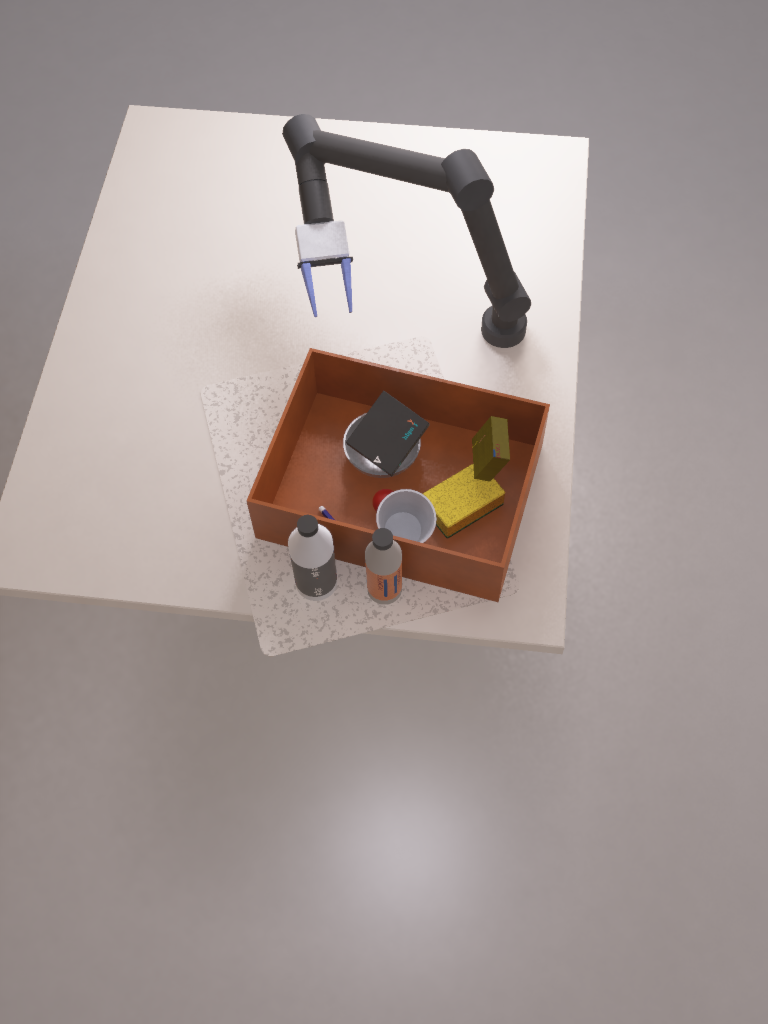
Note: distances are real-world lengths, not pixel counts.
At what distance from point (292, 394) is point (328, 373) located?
0.107 metres

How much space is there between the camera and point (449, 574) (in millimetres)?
1757

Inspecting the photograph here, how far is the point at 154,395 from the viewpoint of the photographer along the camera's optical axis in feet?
6.543

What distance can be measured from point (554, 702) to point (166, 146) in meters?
1.418

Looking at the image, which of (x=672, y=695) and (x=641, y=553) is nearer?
(x=672, y=695)

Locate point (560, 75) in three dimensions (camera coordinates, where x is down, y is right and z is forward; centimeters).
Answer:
(-132.6, 53.6, 351.7)

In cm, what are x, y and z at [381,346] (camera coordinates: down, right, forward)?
(-29.1, -0.4, 203.6)

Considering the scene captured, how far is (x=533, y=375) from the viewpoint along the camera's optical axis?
6.565 ft

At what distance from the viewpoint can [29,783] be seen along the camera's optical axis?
2.473 metres

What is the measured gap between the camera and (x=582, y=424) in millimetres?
2896

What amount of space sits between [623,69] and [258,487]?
2.373 metres

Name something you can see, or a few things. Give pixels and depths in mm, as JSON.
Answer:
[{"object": "bottle", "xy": [312, 559], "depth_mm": 1679}, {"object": "sponge", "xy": [463, 501], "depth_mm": 1830}]

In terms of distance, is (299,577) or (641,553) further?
(641,553)

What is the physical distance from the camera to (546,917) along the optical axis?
232.0 cm

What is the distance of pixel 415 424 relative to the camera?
5.993 ft

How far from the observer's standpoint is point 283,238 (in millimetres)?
2165

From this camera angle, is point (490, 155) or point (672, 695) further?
point (672, 695)

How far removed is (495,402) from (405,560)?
0.995 ft
